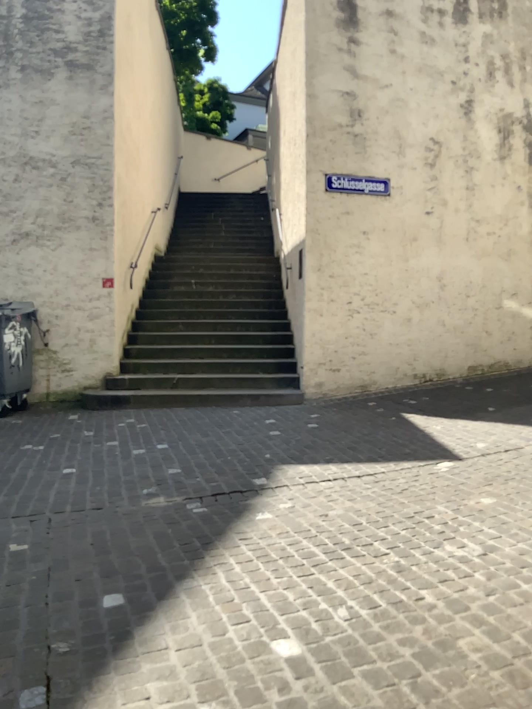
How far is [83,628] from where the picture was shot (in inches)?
88.0

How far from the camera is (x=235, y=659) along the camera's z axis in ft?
6.63

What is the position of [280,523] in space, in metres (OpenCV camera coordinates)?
(0.07, 0.99, 3.38)

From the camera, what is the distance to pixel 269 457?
4.97m

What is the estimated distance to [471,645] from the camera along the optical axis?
209 cm

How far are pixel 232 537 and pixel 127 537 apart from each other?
1.90ft

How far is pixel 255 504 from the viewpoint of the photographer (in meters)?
3.76

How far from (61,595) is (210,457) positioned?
250cm

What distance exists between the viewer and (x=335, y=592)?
98.2 inches

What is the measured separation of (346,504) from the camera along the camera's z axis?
144 inches

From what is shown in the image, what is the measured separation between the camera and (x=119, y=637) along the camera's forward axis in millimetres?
2164

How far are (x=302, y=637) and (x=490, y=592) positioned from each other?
2.79ft

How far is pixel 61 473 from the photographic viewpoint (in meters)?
4.57

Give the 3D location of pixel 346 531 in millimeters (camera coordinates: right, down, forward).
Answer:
(430, 975, 3184)

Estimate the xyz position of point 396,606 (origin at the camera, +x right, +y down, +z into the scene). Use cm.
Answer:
(52, 102, 236)
